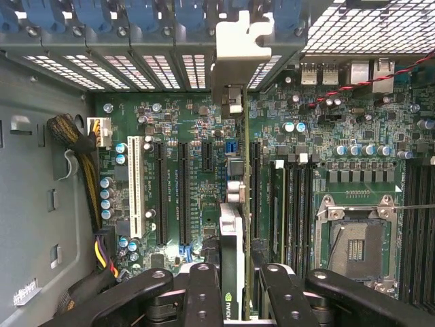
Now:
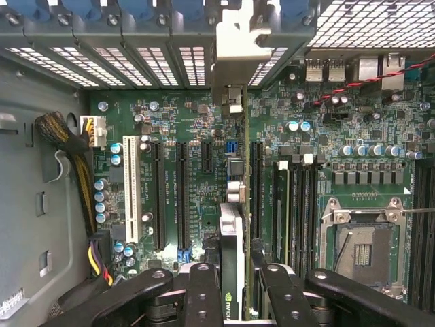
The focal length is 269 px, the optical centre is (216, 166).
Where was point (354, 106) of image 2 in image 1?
[347, 108]
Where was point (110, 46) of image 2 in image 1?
[118, 54]
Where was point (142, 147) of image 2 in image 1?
[145, 147]
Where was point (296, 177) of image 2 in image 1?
[292, 176]
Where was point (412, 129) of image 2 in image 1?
[402, 129]
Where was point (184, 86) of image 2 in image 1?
[186, 89]
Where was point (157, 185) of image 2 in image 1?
[160, 183]
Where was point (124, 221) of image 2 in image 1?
[128, 217]
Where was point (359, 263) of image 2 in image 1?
[353, 258]
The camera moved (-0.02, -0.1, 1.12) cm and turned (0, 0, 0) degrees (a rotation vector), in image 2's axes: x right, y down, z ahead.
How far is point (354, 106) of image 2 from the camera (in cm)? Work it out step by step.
In image 1: (347, 108)
Lens distortion: small
With the camera's turn undone = (347, 108) rotated by (0, 0, 0) degrees = (347, 108)
Parallax in x = 347 - 354 = -7 px, too small to triangulate
Estimated depth ~ 22.5 cm
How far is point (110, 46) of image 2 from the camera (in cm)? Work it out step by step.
In image 1: (118, 54)
Lens distortion: small
With the camera's turn undone = (118, 54) rotated by (0, 0, 0) degrees = (118, 54)
Parallax in x = 118 - 110 = 8 px, too small to triangulate
Estimated depth ~ 12.3 cm
